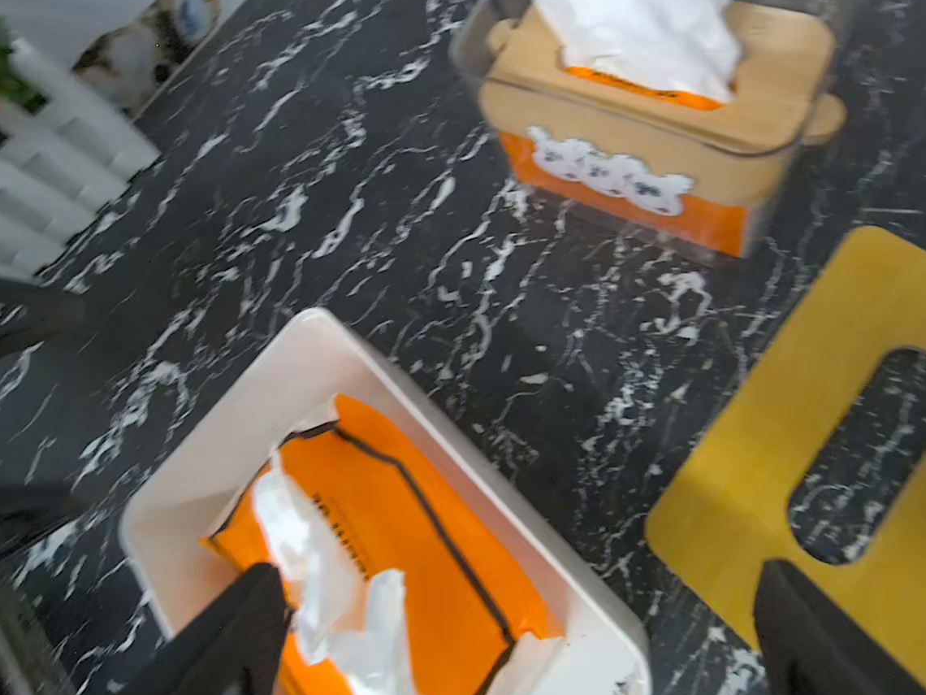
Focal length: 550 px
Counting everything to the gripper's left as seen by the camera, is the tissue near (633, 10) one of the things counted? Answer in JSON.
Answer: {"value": "no"}
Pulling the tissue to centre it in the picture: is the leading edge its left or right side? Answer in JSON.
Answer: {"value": "left"}
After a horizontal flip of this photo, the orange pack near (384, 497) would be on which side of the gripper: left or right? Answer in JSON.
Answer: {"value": "right"}
